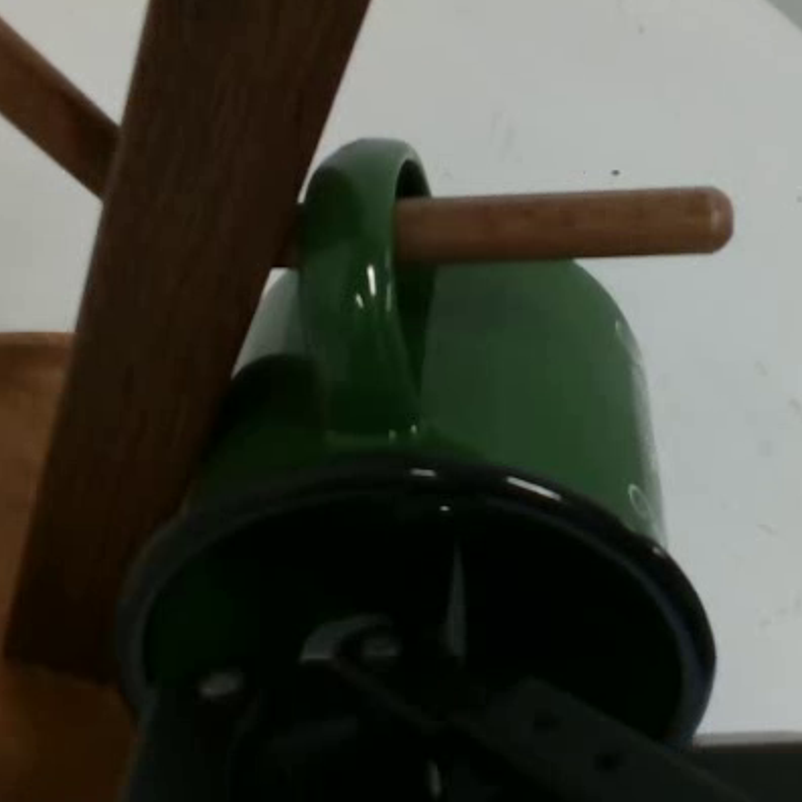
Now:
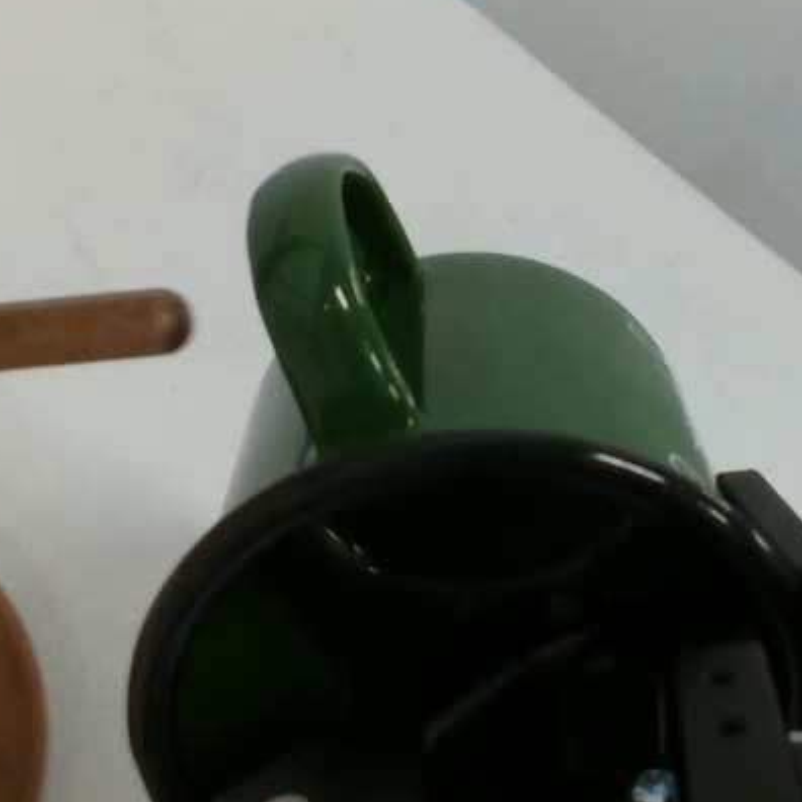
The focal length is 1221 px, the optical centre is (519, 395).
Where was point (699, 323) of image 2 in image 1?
out of view
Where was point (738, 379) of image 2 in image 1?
out of view
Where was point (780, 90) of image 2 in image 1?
out of view
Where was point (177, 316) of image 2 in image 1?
[723, 215]
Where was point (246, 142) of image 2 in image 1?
[554, 102]
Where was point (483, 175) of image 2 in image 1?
[774, 149]
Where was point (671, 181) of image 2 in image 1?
out of view
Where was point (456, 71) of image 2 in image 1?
[745, 46]
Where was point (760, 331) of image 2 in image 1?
out of view
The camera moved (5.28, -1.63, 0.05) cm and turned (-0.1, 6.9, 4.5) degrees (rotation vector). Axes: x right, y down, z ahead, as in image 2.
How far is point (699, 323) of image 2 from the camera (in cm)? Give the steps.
Same point in image 1: out of view, so can't triangulate
Depth ≈ 53.4 cm
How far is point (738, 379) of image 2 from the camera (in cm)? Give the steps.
Same point in image 1: out of view, so can't triangulate
Depth ≈ 51.9 cm
